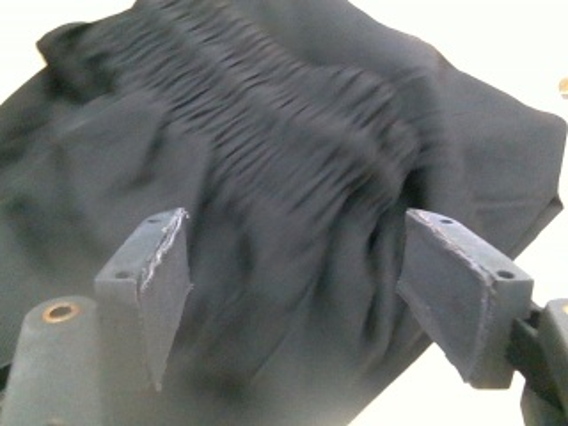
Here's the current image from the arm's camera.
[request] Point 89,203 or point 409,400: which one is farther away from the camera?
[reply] point 89,203
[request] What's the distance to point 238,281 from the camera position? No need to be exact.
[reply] 14 centimeters
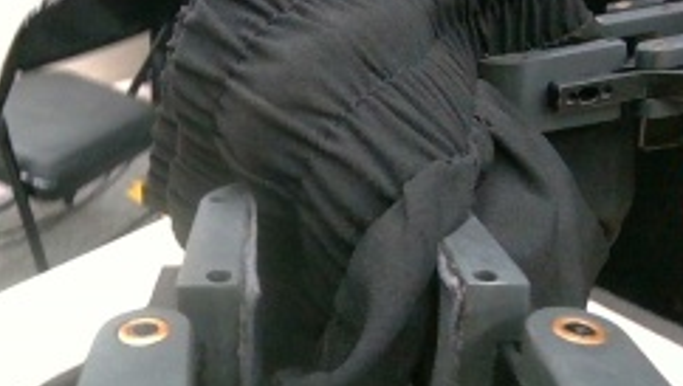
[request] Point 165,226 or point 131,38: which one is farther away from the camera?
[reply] point 131,38
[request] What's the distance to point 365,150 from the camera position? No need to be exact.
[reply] 11 centimeters
